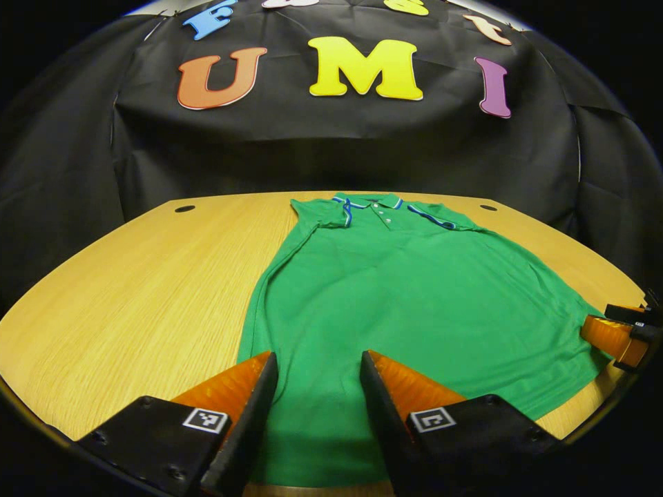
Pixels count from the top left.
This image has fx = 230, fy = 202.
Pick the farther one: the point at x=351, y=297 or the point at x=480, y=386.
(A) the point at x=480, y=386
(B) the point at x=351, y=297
(B)
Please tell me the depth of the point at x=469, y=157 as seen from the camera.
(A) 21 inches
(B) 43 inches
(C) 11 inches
(A)
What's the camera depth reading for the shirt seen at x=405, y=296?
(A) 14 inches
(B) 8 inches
(B)
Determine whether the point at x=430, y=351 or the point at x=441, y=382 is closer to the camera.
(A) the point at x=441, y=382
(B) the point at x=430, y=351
(A)
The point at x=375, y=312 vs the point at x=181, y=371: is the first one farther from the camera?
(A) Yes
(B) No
(A)
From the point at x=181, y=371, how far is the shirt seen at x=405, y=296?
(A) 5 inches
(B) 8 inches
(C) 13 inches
(B)
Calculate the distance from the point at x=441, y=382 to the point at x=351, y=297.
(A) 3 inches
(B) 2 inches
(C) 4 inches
(C)
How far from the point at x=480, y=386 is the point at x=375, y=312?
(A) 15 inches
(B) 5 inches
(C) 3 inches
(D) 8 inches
(B)
